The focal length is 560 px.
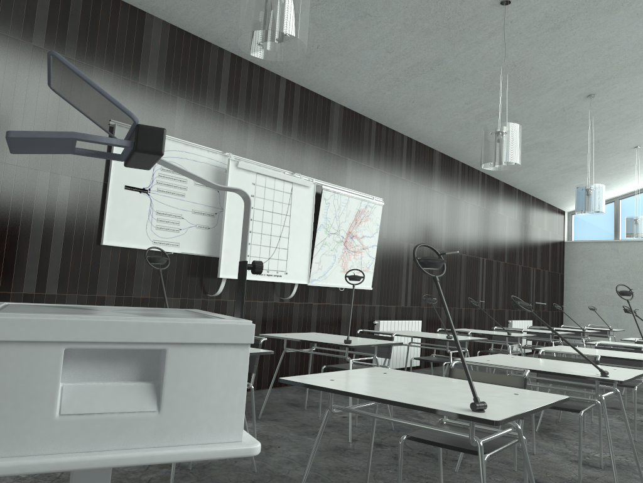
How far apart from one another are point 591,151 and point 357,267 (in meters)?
5.47

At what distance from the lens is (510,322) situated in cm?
1043

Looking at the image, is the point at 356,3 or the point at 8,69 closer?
the point at 8,69

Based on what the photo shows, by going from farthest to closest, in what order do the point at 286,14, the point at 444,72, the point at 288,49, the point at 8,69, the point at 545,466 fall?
the point at 444,72, the point at 8,69, the point at 545,466, the point at 288,49, the point at 286,14

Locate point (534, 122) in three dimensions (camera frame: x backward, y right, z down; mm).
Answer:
(-8081, 3084, -1727)

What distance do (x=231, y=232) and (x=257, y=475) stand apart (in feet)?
8.01

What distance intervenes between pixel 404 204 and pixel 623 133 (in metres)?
4.18

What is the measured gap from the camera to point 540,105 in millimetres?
7594

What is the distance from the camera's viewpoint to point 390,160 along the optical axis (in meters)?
7.47

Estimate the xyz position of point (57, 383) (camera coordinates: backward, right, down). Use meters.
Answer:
(-1.04, -0.49, 0.27)

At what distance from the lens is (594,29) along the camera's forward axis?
608 cm

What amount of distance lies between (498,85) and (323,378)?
18.6 feet

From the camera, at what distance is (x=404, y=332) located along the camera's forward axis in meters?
5.62

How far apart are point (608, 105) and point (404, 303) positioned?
13.4ft

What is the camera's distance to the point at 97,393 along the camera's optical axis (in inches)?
42.8

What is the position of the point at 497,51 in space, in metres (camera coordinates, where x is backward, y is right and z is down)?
(-6.18, 1.95, -2.10)

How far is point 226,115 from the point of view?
5.33m

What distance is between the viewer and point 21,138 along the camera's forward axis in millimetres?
1193

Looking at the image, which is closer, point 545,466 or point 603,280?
point 545,466

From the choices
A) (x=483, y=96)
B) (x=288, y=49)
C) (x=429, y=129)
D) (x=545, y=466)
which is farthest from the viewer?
(x=429, y=129)

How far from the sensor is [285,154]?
5916 mm

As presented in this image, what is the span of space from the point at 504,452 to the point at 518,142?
268cm

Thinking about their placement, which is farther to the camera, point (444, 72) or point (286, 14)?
point (444, 72)
